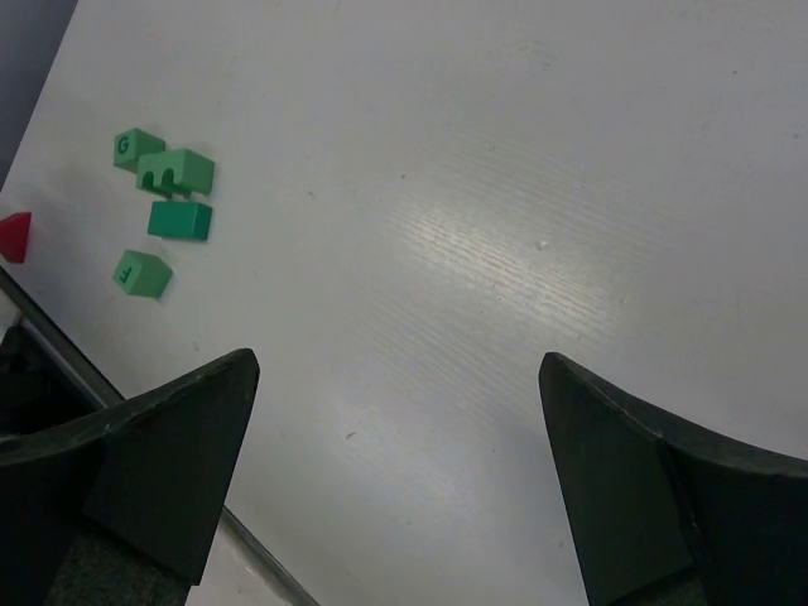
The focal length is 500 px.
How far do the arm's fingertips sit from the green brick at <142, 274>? 344 millimeters
